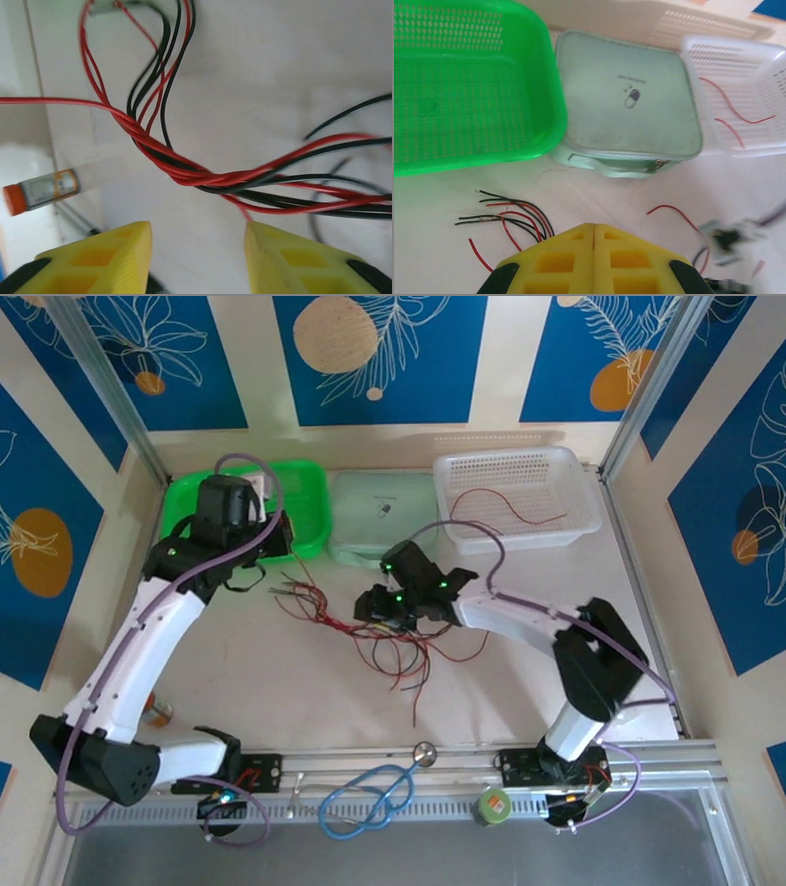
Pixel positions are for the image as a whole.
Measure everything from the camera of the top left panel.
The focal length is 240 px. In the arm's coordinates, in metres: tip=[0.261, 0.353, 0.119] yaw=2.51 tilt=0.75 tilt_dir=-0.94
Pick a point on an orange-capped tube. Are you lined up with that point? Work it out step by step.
Orange-capped tube: pixel (40, 189)
Going straight down, the gripper lands at: (294, 167)
Offset right in the image: about -0.394 m
Offset up in the image: about -0.117 m
Image right, in the arm's axes = (cos(yaw), sin(yaw)) = (cos(2.51), sin(2.51)) = (-0.807, 0.590)
Image up, in the arm's axes = (-sin(yaw), cos(yaw)) = (-0.590, -0.807)
Move = offset right * image right + offset up * image up = -0.394 * (-0.807, 0.590) + (-0.117) * (-0.590, -0.807) = (0.387, -0.138) m
Target = tip + move = (0.261, 0.353) + (0.387, -0.138) = (0.648, 0.215) m
Length of the move = sqrt(0.387^2 + (-0.138)^2) = 0.411 m
Lined up (within 0.02 m)? 0.411 >= 0.02, so no
